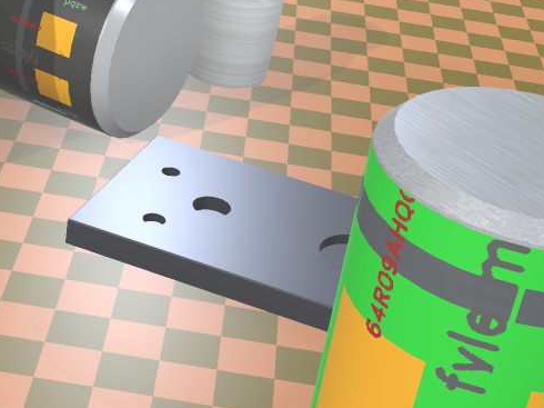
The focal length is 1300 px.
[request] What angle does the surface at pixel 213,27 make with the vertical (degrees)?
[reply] 2°.
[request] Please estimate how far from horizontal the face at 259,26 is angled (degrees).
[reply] 89°.
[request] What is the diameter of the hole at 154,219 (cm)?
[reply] 0.8 cm.
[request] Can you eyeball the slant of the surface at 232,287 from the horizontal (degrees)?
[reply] 90°.
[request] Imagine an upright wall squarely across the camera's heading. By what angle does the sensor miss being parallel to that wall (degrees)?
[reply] 29°.
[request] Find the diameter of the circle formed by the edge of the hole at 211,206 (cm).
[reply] 1.4 cm.
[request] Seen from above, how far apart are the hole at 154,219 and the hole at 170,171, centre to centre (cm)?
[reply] 3.6 cm.
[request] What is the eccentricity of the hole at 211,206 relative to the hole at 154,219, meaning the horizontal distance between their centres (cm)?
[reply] 2.4 cm.
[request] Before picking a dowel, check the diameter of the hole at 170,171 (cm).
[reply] 0.7 cm.
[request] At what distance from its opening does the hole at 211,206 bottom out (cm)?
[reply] 0.6 cm.
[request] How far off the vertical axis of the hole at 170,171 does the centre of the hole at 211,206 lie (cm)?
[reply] 2.6 cm.
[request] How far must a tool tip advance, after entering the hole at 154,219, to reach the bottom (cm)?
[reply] 0.3 cm.
